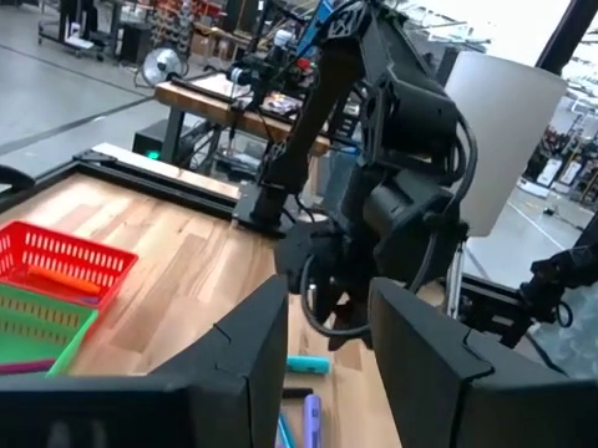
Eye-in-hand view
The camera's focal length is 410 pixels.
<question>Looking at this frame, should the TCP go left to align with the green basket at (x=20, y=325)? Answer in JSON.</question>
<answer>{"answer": true}</answer>
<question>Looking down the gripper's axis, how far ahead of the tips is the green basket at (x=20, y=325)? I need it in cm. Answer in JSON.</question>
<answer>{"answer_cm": 24.1}</answer>
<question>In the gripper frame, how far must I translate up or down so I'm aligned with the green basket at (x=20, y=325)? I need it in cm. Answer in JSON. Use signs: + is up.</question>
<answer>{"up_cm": -17.1}</answer>
